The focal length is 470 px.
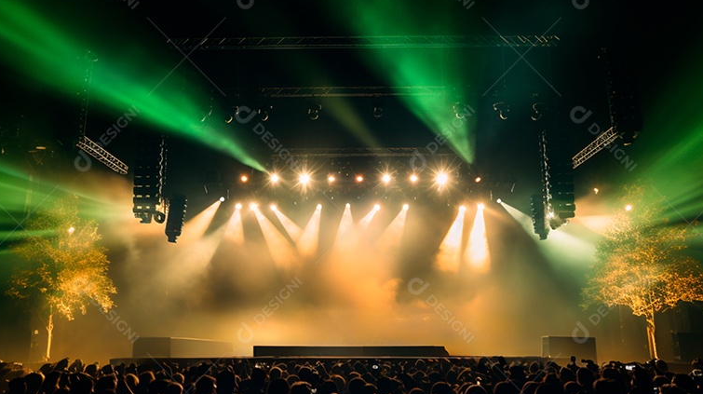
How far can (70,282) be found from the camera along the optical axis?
70.8 feet

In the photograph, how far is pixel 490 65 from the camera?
14545 millimetres

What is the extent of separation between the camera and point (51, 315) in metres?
21.7

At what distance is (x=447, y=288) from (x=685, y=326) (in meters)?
12.0

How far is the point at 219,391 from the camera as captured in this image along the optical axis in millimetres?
5989

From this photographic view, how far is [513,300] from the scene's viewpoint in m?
28.3

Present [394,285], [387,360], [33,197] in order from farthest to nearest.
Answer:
[394,285] → [33,197] → [387,360]

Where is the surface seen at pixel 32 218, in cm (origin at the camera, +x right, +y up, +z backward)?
(-1475, -102, -2159)

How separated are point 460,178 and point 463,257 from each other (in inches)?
313

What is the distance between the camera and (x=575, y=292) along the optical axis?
27.8m

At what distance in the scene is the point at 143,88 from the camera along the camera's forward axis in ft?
50.6

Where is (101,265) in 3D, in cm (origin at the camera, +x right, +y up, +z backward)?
(-1230, -342, -2287)

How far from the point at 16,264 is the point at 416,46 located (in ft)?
67.4

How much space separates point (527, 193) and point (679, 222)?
721 centimetres

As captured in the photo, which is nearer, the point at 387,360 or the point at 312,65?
the point at 312,65

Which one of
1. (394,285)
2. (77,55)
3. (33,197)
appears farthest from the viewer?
(394,285)

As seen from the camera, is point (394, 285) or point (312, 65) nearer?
point (312, 65)

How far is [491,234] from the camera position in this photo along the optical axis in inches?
1114

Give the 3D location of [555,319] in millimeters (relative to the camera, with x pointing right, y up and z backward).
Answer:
(12386, -7480, -27767)

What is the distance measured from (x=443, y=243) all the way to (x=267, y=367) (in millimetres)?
16905

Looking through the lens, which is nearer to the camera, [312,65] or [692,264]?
[312,65]

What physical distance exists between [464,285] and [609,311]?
8.28 metres

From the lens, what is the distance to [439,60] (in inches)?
568
